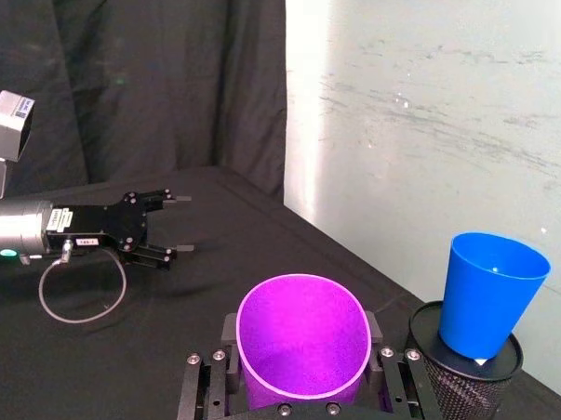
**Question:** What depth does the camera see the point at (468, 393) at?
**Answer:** 26.9 cm

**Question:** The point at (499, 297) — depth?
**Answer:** 24.5 cm

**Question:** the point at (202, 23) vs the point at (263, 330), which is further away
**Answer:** the point at (202, 23)

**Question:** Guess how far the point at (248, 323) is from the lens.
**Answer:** 15.9 cm

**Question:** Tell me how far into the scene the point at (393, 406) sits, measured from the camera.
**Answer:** 12.4 cm

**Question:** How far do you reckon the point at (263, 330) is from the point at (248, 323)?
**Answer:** 1.1 cm

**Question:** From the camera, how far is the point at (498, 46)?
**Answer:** 59.6 cm

